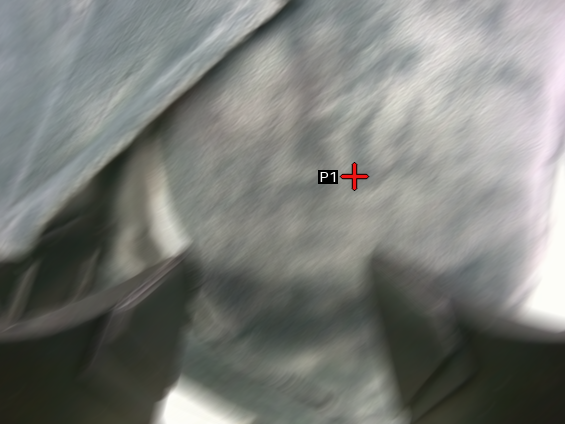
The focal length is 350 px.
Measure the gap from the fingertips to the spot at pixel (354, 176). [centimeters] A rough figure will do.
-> 5cm
